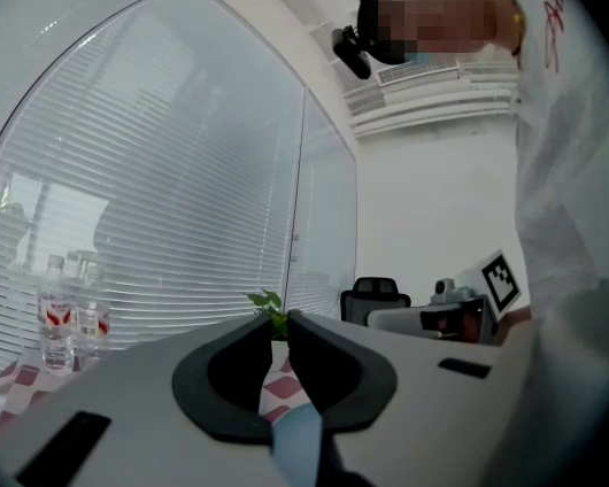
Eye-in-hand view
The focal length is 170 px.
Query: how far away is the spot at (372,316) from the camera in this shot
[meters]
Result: 0.175 m
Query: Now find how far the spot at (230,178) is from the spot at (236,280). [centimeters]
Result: 37.4 cm
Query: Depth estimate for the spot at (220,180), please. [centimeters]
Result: 52.4 cm
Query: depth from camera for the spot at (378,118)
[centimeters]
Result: 170.8 cm
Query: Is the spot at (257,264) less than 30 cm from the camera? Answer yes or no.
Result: no
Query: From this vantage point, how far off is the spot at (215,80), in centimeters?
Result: 45.2 cm
